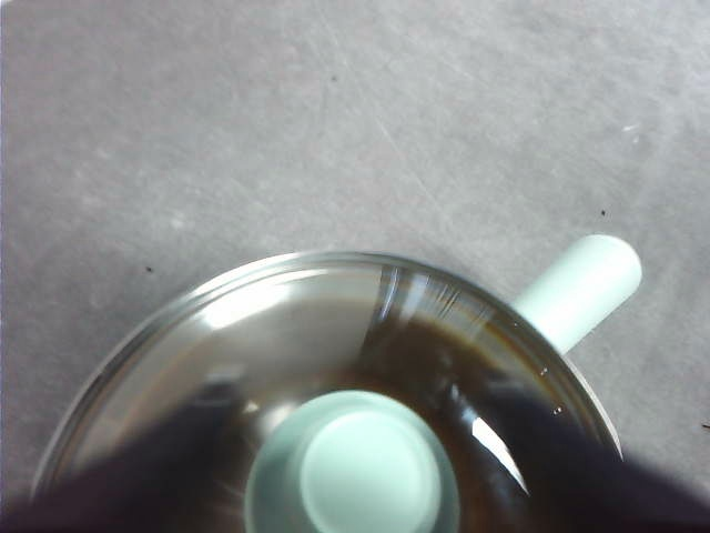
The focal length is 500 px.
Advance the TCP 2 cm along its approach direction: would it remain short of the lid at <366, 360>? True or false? True
